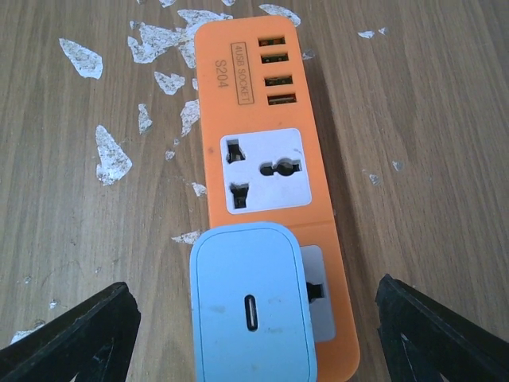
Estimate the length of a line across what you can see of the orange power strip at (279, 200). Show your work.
Actual size ≈ 4.8 cm
Edge pixels: (209, 214), (328, 191)
Size in pixels = √((328 - 209)² + (214 - 191)²) = 121 px
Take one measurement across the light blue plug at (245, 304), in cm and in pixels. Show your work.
Actual size ≈ 2.7 cm
Edge pixels: (192, 308), (307, 300)
Size in pixels = √((307 - 192)² + (308 - 300)²) = 115 px
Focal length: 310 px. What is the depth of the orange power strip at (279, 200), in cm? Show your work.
Depth = focal length · actual size / size in pixels = 310 · 4.8 / 121 = 12.3 cm
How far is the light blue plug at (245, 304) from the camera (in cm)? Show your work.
Depth = focal length · actual size / size in pixels = 310 · 2.7 / 115 = 7.3 cm
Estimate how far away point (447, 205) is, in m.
0.156
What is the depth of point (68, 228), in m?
0.150
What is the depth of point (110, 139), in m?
0.164
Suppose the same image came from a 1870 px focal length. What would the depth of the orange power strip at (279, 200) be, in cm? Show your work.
Depth = focal length · actual size / size in pixels = 1870 · 4.8 / 121 = 74.2 cm
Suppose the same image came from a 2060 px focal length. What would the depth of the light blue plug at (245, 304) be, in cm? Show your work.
Depth = focal length · actual size / size in pixels = 2060 · 2.7 / 115 = 48.4 cm
